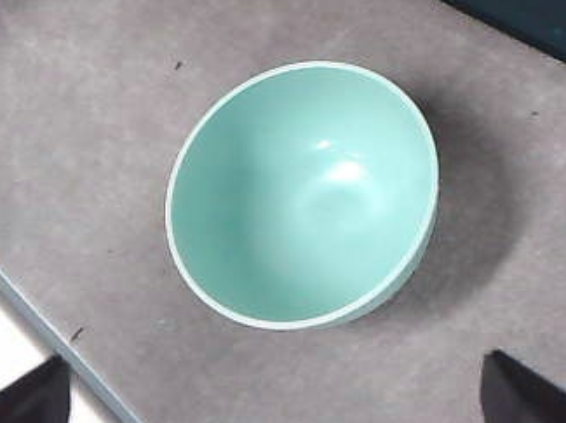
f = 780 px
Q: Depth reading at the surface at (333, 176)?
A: approx. 14.7 inches
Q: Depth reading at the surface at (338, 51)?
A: approx. 16.1 inches
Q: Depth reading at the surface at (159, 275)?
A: approx. 15.8 inches
